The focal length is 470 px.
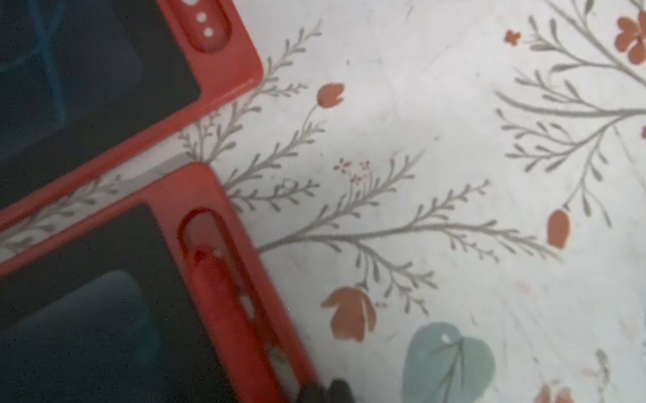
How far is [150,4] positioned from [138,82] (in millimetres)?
17

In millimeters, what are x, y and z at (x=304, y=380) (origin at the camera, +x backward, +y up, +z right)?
(-105, -35, -4)

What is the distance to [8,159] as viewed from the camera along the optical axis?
101 mm

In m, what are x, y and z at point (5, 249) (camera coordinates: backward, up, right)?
(-0.103, -0.009, -0.068)

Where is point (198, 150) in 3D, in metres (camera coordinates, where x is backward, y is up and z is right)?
(-0.107, 0.011, -0.029)

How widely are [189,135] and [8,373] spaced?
0.057 metres

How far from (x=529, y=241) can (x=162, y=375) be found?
0.085 meters

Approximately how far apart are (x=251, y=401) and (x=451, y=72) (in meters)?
0.081

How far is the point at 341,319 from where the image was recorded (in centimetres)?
10.8

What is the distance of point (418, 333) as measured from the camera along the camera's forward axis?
10.9 cm

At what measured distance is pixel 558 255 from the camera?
112 mm

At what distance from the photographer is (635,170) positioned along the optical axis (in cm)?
11.4

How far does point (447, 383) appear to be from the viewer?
109 millimetres

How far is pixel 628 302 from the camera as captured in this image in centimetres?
11.2

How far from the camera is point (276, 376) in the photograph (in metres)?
0.105

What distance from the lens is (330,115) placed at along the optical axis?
0.358ft

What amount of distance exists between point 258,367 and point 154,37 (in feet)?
0.234

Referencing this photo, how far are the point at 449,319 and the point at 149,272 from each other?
0.217 ft
